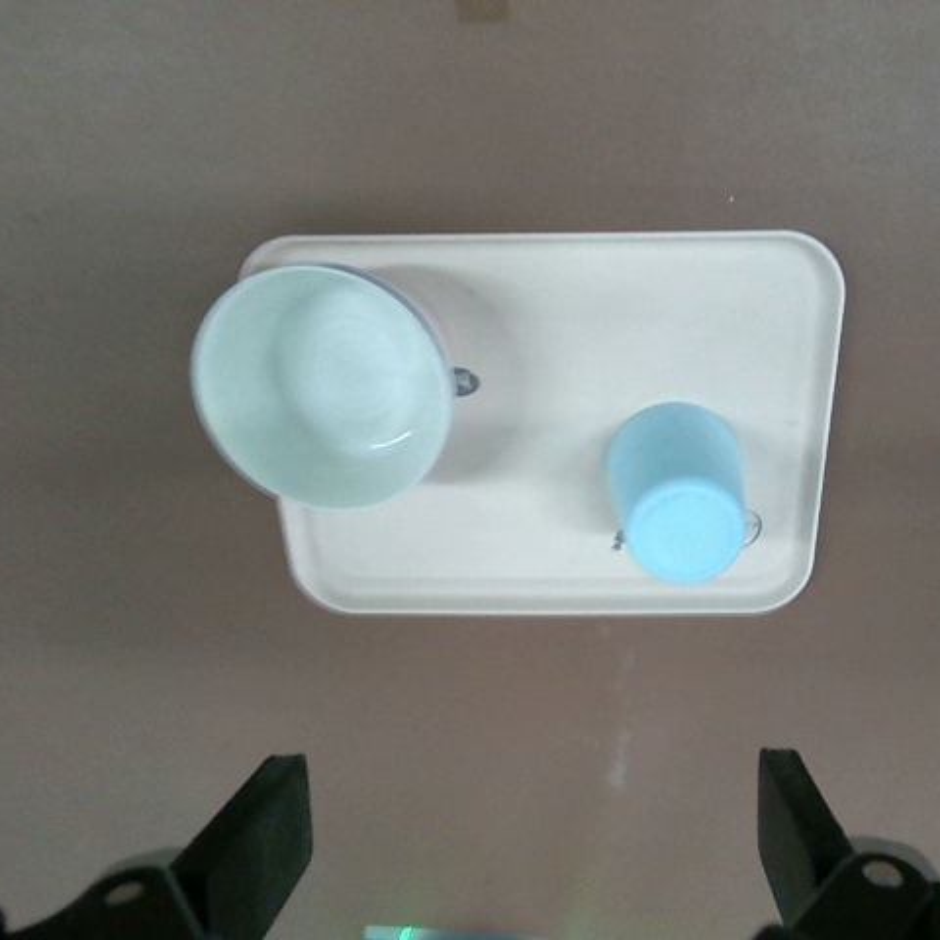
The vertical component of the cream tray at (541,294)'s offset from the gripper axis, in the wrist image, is 136 mm up.
